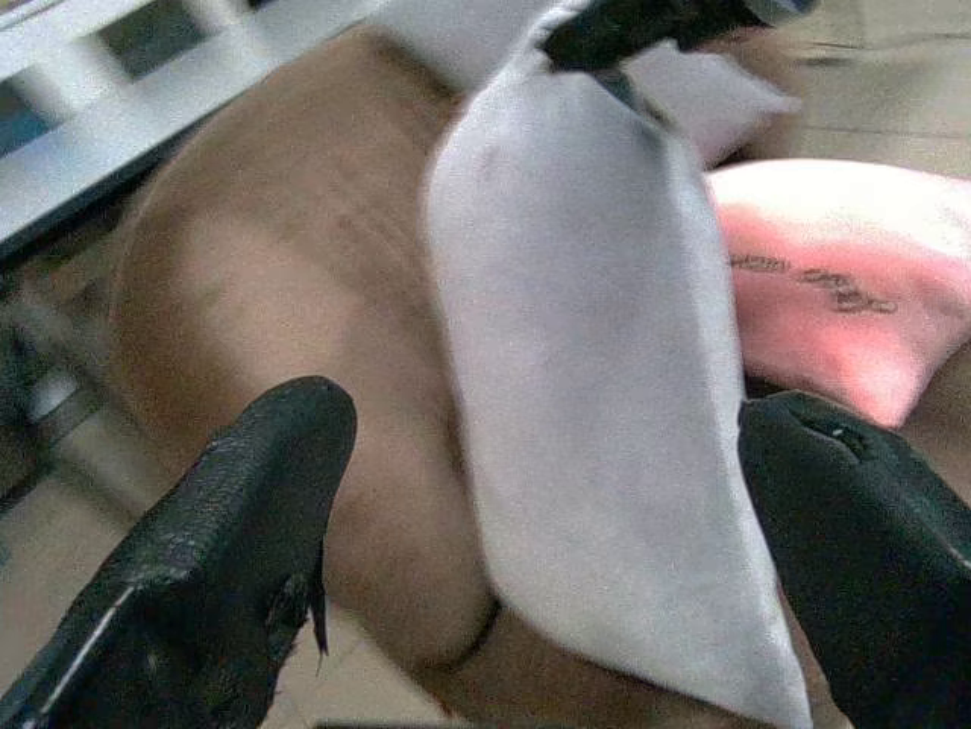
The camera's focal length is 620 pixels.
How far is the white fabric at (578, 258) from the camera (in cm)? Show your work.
Actual size ~ 40.4 cm
Endpoints: (536, 29), (656, 682)
Apparent size = sqrt((656 - 536)**2 + (682 - 29)**2) = 664 px
Depth = focal length * actual size / apparent size = 620 * 40.4 / 664 = 37.7 cm
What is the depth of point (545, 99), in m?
0.34
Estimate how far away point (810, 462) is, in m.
0.08
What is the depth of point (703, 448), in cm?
34.8
